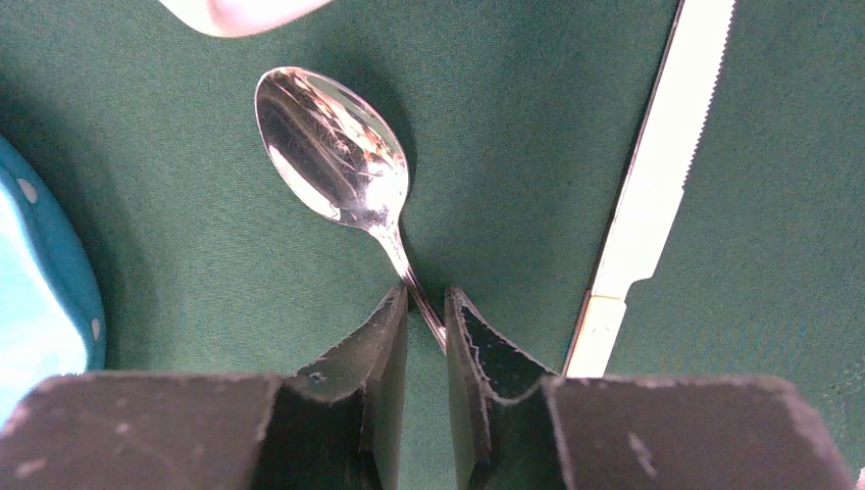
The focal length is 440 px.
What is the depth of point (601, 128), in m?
0.125
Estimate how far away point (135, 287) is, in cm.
15.6
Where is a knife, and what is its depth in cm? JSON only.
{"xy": [665, 148], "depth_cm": 12.6}
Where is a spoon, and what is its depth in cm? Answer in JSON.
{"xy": [332, 145], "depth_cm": 11.9}
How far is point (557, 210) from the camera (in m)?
0.136
